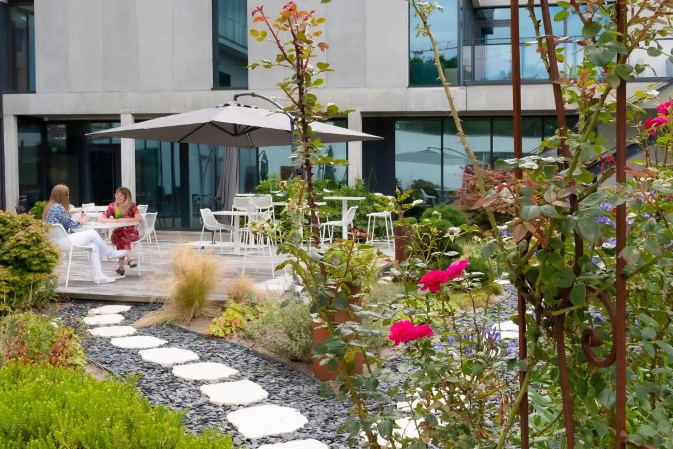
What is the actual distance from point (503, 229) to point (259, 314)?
5243mm

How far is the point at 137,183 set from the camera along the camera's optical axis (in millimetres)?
17625

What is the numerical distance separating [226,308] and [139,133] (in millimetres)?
4222

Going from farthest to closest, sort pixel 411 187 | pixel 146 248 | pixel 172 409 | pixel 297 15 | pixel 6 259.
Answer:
pixel 411 187
pixel 146 248
pixel 6 259
pixel 172 409
pixel 297 15

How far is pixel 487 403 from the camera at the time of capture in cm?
209

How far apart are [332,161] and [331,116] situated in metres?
0.13

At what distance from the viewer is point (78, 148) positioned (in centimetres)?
1785

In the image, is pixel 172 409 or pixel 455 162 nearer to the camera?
pixel 172 409

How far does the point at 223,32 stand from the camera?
16287 mm

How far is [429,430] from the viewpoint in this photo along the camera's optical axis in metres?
1.56

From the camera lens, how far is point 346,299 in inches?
64.3

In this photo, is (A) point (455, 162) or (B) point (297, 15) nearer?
(B) point (297, 15)

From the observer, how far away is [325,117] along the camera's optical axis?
2109 millimetres

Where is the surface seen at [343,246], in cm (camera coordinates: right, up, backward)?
(2, -6, -185)

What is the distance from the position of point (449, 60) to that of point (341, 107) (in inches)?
98.8

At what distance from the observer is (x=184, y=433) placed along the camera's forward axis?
2929 millimetres

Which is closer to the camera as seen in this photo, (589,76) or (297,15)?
(589,76)

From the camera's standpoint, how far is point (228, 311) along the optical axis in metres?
6.32

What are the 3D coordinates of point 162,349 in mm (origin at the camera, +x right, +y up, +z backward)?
(-1341, -964, -5564)

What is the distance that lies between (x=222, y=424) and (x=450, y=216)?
8630 mm

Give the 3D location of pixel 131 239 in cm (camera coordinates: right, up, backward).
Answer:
(-269, -19, -948)

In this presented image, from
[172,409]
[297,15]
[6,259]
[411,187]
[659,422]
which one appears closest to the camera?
[659,422]

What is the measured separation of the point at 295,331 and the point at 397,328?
3553mm
